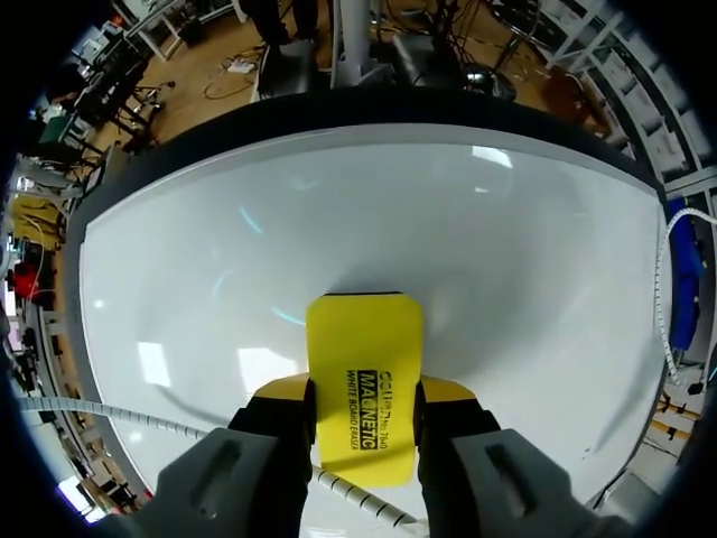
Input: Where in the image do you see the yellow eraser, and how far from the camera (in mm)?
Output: 364,382, 88 millimeters
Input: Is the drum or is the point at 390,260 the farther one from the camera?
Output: drum not found
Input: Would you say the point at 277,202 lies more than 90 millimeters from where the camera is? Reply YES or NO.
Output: YES
